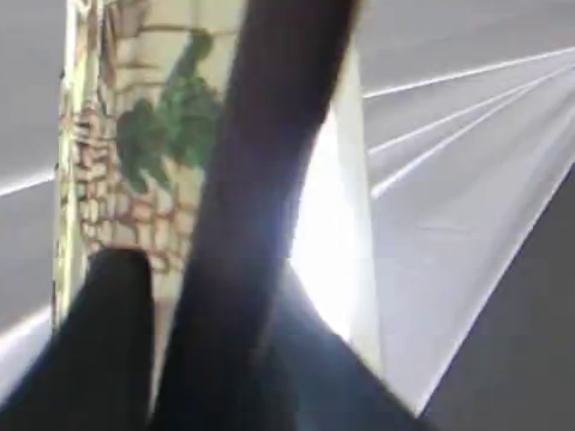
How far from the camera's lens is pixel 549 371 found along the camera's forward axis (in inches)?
160.32

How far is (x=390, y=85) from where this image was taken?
1508mm

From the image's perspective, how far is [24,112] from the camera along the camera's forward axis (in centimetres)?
141.0

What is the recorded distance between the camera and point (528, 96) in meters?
1.58

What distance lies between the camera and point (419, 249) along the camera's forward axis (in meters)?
1.72

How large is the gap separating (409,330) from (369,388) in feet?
5.75

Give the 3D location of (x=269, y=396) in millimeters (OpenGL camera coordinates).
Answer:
(-2, -14, -89)

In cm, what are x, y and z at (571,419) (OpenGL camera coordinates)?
(98.8, -70.1, -409.5)

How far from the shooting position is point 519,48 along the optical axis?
152.3 cm

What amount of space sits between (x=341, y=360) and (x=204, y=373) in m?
0.01

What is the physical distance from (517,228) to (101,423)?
5.573 ft

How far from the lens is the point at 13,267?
1.56 meters

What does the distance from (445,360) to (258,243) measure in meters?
1.83

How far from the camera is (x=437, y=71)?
151.2cm

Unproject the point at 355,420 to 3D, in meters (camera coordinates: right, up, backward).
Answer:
(0.005, -0.015, -0.084)

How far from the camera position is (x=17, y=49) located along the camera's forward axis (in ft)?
4.43
